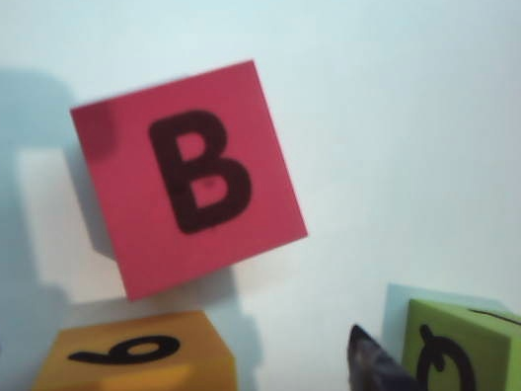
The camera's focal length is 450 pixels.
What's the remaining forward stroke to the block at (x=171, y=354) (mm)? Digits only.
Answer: 17
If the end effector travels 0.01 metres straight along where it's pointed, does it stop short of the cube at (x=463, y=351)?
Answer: Yes.
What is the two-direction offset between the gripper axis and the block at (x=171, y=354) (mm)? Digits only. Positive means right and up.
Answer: -2, -26
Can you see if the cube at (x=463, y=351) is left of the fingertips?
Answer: No.
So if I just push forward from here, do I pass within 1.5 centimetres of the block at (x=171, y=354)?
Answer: No.
